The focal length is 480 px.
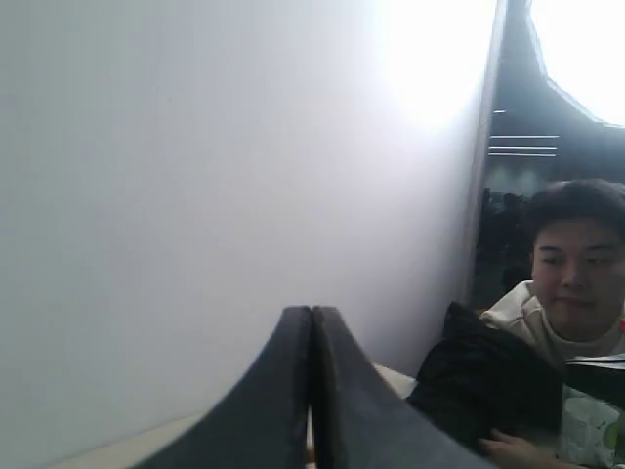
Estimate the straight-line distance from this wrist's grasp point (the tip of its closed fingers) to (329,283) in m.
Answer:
1.01

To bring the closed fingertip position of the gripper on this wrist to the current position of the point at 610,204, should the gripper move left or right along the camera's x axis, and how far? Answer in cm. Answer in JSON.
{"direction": "right", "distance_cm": 47.8}

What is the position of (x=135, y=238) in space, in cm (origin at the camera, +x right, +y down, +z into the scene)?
(-26.9, 4.0, 74.0)

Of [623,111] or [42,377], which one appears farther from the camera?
[623,111]

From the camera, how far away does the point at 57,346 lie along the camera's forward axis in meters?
0.68

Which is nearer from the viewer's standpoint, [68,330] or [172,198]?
[68,330]

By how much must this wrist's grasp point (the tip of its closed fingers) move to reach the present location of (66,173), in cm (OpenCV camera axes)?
(-33.0, -8.5, 53.4)

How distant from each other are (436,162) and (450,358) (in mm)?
652

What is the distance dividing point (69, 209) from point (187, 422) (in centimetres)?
42.5

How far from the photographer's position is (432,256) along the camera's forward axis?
4.872 ft

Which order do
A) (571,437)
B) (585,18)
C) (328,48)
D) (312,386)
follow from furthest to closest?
(585,18) > (328,48) > (571,437) > (312,386)

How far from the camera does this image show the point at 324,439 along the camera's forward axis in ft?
0.27

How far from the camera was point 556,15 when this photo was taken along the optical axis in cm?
154.1

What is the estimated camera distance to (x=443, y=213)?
1504mm

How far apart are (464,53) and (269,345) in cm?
151.6

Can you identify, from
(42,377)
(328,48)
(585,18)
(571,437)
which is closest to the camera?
(42,377)

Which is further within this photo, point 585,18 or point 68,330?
point 585,18

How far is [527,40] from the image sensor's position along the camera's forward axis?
1.69m

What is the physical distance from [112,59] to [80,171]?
0.533 feet

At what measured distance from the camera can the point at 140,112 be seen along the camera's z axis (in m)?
0.72

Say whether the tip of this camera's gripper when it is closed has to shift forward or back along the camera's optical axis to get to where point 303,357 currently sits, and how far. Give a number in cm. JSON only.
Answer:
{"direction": "back", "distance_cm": 2.6}

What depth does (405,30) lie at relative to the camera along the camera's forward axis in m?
1.20

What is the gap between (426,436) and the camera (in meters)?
0.07

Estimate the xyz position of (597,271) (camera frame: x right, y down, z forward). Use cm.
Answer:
(46.9, 9.5, 79.5)

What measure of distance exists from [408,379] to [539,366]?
0.976 feet

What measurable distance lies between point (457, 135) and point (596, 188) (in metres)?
0.73

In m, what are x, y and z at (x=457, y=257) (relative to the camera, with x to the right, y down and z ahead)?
(0.493, 0.149, 1.620)
